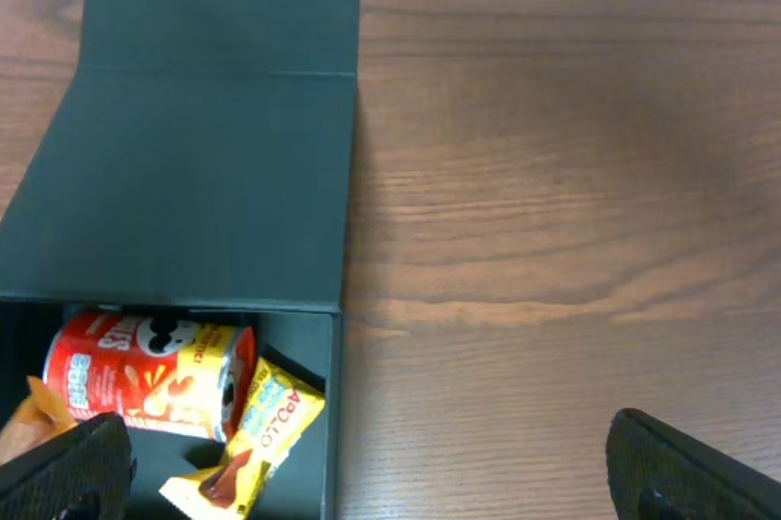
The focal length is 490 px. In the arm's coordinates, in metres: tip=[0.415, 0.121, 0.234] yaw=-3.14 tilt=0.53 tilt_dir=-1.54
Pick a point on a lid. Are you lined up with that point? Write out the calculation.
Lid: pixel (181, 197)
Where the gripper would land: (368, 357)
Error right in the picture ≈ -0.113 m
Error up in the picture ≈ 0.097 m
Picture right, in the arm's axes = (cos(yaw), sin(yaw)) = (cos(-3.14), sin(-3.14)) = (-1.000, -0.002)
Picture up, in the arm's axes = (-sin(yaw), cos(yaw)) = (0.002, -1.000)
Move = error right · picture right + error up · picture up = -0.113 · (-1.000, -0.002) + 0.097 · (0.002, -1.000) = (0.113, -0.097) m
Target = tip + move = (0.415, 0.121) + (0.113, -0.097) = (0.528, 0.024) m
Length of the move = √(0.113² + (-0.097)²) = 0.149 m
Lined up (within 0.02 m)? 0.149 ≥ 0.02, so no
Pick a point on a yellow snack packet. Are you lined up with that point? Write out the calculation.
Yellow snack packet: pixel (216, 493)
Where the gripper would land: (368, 357)
Error right in the picture ≈ -0.094 m
Error up in the picture ≈ -0.082 m
Picture right, in the arm's axes = (cos(yaw), sin(yaw)) = (cos(-3.14), sin(-3.14)) = (-1.000, -0.002)
Picture up, in the arm's axes = (-sin(yaw), cos(yaw)) = (0.002, -1.000)
Move = error right · picture right + error up · picture up = -0.094 · (-1.000, -0.002) + (-0.082) · (0.002, -1.000) = (0.094, 0.082) m
Target = tip + move = (0.415, 0.121) + (0.094, 0.082) = (0.509, 0.203) m
Length of the move = √(0.094² + 0.082²) = 0.125 m
Lined up (within 0.02 m)? 0.125 ≥ 0.02, so no
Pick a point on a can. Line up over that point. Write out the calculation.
Can: pixel (158, 369)
Where the gripper would land: (368, 357)
Error right in the picture ≈ -0.115 m
Error up in the picture ≈ -0.002 m
Picture right, in the arm's axes = (cos(yaw), sin(yaw)) = (cos(-3.14), sin(-3.14)) = (-1.000, -0.002)
Picture up, in the arm's axes = (-sin(yaw), cos(yaw)) = (0.002, -1.000)
Move = error right · picture right + error up · picture up = -0.115 · (-1.000, -0.002) + (-0.002) · (0.002, -1.000) = (0.115, 0.002) m
Target = tip + move = (0.415, 0.121) + (0.115, 0.002) = (0.530, 0.123) m
Length of the move = √(0.115² + 0.002²) = 0.115 m
Lined up before moving (within 0.02 m)? 0.115 ≥ 0.02, so no
